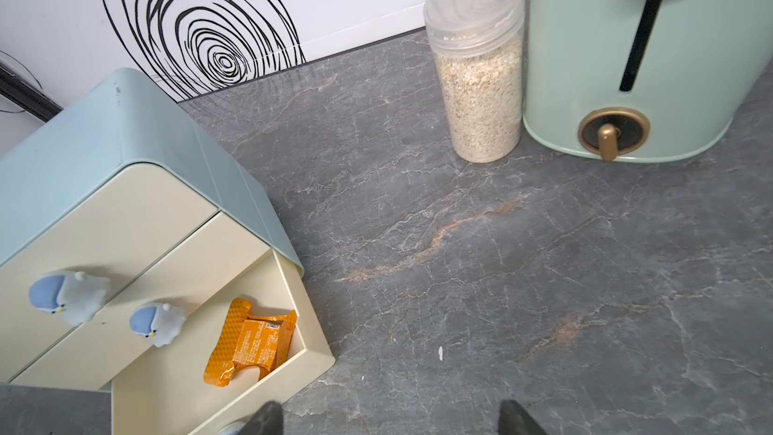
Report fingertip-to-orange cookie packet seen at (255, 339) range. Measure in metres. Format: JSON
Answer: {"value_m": 0.203}
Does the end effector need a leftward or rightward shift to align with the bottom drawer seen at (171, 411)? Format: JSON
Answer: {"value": "left"}
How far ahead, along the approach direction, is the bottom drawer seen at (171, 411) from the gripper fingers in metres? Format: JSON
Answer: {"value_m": 0.119}
